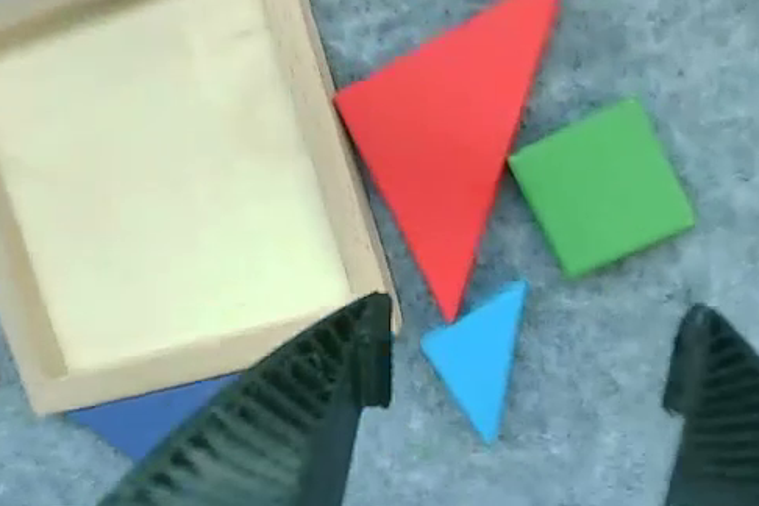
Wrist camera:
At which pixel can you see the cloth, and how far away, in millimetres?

Not in this picture.

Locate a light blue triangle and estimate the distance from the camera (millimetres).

[481, 353], 188 millimeters

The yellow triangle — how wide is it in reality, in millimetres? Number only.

Not in this picture.

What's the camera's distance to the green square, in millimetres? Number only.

176

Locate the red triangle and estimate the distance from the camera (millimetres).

[452, 135], 182 millimeters

